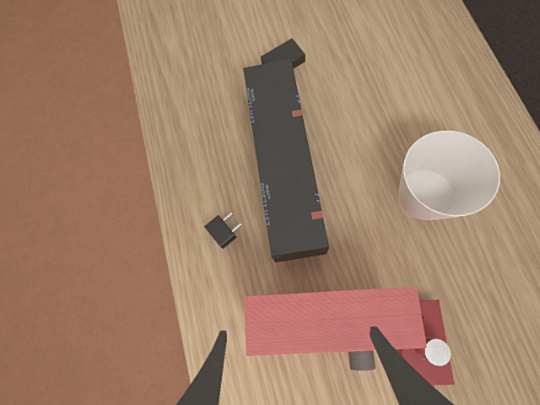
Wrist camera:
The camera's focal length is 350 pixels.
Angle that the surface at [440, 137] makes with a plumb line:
10 degrees
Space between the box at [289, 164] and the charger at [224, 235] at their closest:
3.5 cm
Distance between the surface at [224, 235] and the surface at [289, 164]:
12.1 cm
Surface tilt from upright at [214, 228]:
90 degrees
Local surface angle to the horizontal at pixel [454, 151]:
79 degrees
